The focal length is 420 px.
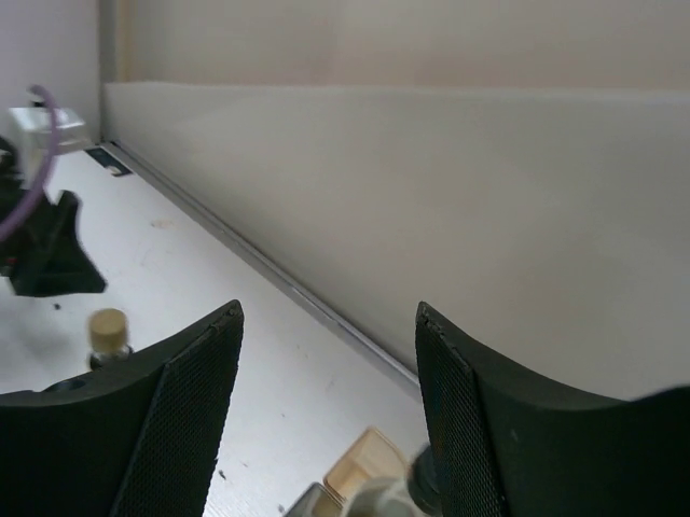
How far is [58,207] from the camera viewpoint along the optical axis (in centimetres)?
35.6

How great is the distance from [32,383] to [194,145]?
17.32 inches

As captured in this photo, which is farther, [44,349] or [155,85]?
[155,85]

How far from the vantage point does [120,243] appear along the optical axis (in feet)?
2.040

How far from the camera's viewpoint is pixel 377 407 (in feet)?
1.732

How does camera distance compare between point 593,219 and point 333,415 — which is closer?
point 593,219

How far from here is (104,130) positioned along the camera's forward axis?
2.869 ft

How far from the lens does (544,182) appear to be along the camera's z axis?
16.42 inches

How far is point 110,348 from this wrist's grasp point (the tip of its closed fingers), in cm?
27.0

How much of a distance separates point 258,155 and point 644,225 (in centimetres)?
49.5

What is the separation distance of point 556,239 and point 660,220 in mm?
88

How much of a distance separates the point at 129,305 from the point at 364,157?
0.356m

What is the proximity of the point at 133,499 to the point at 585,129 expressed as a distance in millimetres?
433

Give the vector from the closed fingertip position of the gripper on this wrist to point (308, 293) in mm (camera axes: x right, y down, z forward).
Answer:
(-52, 29, 525)

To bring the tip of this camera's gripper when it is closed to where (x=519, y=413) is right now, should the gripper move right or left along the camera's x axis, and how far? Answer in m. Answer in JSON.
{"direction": "right", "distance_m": 0.031}

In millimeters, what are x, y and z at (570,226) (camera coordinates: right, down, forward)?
(225, -38, 418)

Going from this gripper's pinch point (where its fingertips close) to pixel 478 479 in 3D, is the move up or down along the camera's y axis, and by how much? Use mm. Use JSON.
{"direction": "down", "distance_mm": 24}

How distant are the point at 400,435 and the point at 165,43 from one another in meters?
0.720

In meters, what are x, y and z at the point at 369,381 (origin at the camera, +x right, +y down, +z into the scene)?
(0.031, 0.154, 0.555)

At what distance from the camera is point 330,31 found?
1.724ft

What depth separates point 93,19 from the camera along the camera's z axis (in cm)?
74.2

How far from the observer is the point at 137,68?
0.781 meters

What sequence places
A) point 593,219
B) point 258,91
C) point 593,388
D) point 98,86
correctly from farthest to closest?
1. point 98,86
2. point 258,91
3. point 593,388
4. point 593,219

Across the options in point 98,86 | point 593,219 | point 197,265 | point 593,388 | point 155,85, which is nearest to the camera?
point 593,219

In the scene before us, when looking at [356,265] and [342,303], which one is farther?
[342,303]

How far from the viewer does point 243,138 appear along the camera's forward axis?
64.2cm

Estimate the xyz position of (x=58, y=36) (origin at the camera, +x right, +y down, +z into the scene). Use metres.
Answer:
(-0.491, -0.393, 0.716)
